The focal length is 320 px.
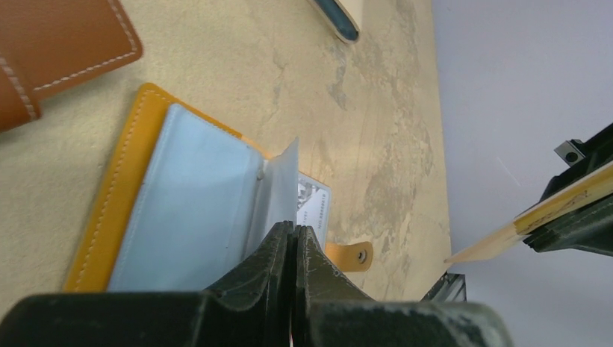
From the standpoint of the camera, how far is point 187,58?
16.7cm

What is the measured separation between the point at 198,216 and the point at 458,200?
545mm

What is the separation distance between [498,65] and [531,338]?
474mm

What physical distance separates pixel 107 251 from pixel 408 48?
44.6 centimetres

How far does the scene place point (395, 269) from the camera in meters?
0.363

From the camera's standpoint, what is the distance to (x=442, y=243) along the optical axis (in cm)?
52.2

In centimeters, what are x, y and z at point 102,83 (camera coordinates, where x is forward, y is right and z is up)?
(13.4, -8.4, 3.7)

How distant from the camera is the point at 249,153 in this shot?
0.183 metres

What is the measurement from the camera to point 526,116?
53.0 cm

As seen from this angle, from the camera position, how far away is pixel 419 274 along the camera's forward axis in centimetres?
42.6

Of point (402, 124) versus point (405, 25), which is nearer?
point (402, 124)

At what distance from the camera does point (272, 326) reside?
0.213ft

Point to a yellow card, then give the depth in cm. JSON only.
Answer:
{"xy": [569, 196], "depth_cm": 12.9}

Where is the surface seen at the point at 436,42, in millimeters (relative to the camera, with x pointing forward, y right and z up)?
(614, 250, 252)

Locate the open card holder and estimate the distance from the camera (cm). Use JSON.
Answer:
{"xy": [103, 221], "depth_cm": 12.5}

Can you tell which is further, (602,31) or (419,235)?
(602,31)

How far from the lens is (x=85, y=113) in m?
0.128

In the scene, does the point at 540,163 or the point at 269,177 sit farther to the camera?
the point at 540,163

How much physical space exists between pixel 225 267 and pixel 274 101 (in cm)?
11.3
